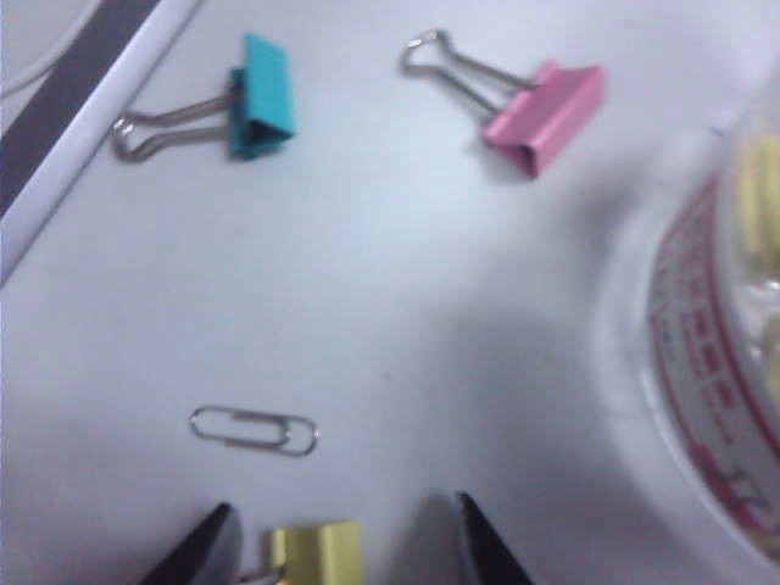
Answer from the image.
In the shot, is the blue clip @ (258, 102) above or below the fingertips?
above
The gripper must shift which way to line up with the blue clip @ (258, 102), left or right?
left
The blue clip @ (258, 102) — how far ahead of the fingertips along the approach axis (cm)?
6.9
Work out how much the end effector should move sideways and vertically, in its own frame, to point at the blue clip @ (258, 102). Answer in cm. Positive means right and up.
[-2.4, 5.6]
